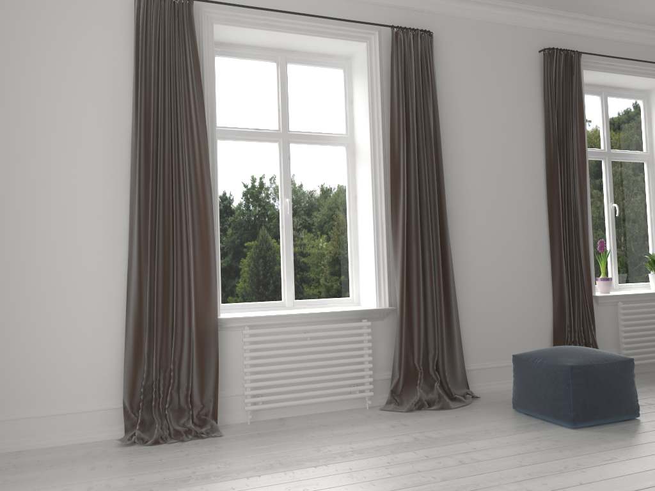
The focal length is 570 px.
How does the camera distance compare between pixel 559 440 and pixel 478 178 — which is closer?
pixel 559 440

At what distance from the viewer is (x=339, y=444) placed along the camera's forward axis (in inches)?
122

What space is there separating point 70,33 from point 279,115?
1460 millimetres

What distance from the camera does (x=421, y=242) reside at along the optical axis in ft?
13.3

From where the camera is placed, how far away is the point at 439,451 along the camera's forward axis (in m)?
2.91

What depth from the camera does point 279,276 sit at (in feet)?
13.6

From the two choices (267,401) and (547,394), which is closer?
(547,394)

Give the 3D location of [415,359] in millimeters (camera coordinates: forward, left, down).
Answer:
(3956, -613, 796)

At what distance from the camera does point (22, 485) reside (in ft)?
8.61

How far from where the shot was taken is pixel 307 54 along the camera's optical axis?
431cm

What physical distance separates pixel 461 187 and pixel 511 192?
0.46m

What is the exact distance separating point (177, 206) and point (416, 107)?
6.15 feet

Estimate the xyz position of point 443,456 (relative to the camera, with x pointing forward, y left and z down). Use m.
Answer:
(2.84, -0.58, 1.06)

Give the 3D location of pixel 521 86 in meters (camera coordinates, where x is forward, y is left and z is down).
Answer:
(4.59, -1.57, -1.29)

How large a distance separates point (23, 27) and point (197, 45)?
990 mm

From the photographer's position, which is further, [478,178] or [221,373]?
[478,178]

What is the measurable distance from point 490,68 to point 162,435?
3.57 m

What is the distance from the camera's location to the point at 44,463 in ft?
9.64

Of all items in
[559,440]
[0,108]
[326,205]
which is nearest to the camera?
[559,440]

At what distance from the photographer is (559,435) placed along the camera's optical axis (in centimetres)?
312

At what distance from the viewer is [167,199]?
3.43 m

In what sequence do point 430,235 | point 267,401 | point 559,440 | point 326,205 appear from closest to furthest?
point 559,440 → point 267,401 → point 430,235 → point 326,205

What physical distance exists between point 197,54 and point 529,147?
2679 millimetres
